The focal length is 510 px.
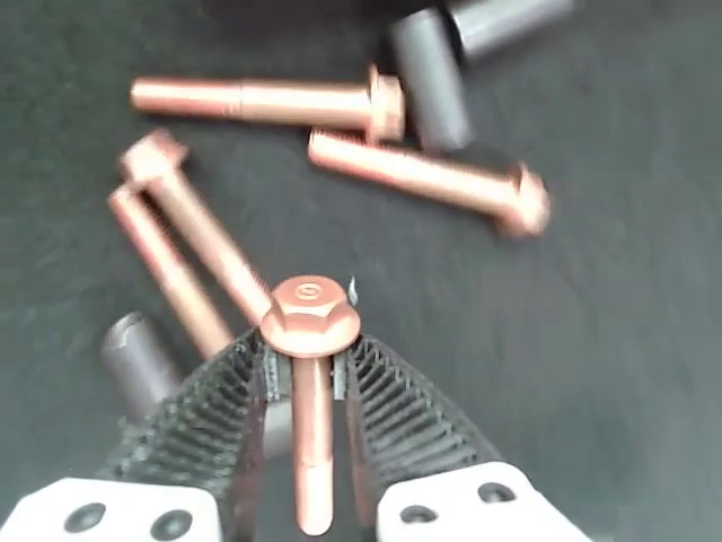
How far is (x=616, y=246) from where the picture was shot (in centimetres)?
17.7

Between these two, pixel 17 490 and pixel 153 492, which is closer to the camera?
pixel 153 492

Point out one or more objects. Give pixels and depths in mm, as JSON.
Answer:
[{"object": "copper bolt", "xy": [309, 372], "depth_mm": 119}]

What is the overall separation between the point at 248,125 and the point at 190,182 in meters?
0.02

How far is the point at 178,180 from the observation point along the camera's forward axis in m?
0.15

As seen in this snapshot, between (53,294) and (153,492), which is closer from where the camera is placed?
(153,492)

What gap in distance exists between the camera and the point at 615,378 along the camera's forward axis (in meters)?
0.20

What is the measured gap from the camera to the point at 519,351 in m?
0.19

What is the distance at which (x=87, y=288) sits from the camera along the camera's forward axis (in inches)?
6.32

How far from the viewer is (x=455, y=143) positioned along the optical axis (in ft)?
0.52

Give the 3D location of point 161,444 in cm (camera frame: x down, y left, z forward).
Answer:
(3.0, 3.4, 8.7)

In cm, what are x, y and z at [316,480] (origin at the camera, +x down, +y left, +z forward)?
(5.6, 1.2, 13.8)

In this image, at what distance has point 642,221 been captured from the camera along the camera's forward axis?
175 mm

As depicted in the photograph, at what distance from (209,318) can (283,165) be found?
0.05 m

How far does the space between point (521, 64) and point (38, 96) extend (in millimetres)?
138

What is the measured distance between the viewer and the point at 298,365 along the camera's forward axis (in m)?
0.12

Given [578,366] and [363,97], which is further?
[578,366]
